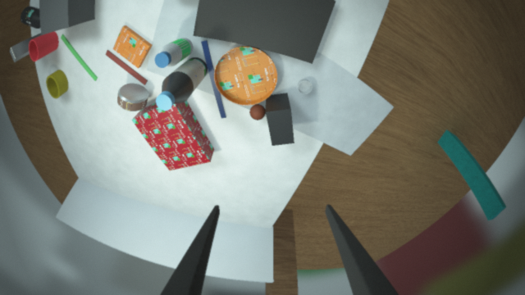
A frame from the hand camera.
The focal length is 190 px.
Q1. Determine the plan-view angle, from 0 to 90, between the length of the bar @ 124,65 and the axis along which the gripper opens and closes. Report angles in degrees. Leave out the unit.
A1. 44

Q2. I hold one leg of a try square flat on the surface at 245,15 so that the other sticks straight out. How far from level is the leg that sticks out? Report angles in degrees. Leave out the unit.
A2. 90

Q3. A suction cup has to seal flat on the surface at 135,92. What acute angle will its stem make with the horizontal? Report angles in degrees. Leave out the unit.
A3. 0

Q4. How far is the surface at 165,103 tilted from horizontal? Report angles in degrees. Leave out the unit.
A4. 0

